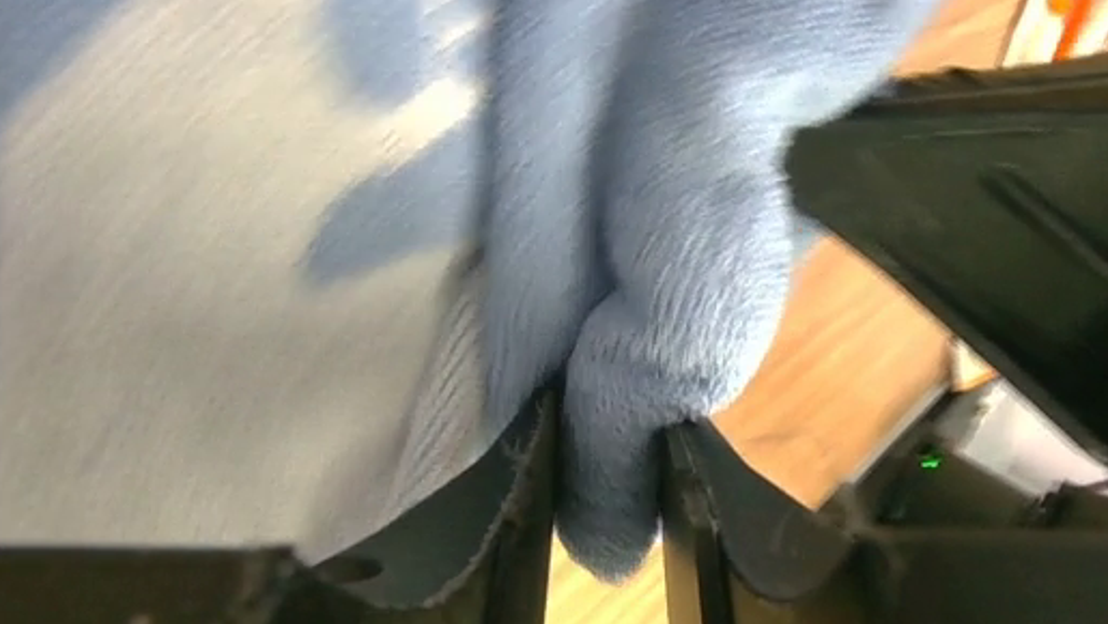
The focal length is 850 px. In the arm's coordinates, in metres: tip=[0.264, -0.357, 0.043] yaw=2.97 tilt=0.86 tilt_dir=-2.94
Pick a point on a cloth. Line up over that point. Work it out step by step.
Cloth: at (375, 106)
Spot straight below the gripper: (494, 335)
Gap right in the image ≈ -0.020 m
Gap up in the image ≈ 0.054 m
Image right, in the arm's axes = (cos(yaw), sin(yaw)) = (cos(2.97), sin(2.97)) = (-0.985, 0.171)
Image up, in the arm's axes = (-sin(yaw), cos(yaw)) = (-0.171, -0.985)
Move = gap right × image right + gap up × image up = -0.020 × (-0.985, 0.171) + 0.054 × (-0.171, -0.985) = (0.010, -0.057) m
New position = tip + move = (0.264, -0.357) + (0.010, -0.057) = (0.274, -0.414) m
Distance to move = √(0.010² + (-0.057)²) = 0.058 m
Lined up before moving (within 0.02 m)? 0.058 ≥ 0.02, so no
